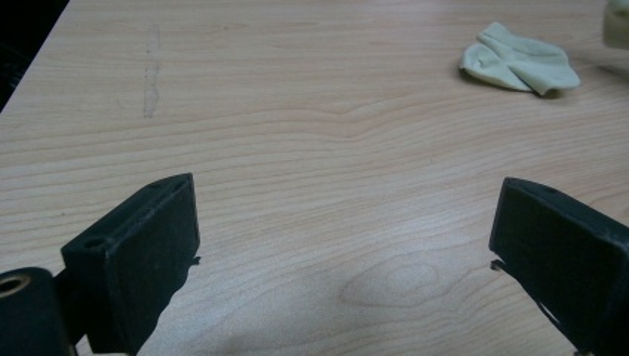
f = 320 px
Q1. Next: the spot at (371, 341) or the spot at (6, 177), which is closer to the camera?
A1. The spot at (371, 341)

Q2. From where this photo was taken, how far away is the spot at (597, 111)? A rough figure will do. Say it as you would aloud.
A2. Twenty-five centimetres

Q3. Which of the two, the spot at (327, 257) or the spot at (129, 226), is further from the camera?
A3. The spot at (327, 257)

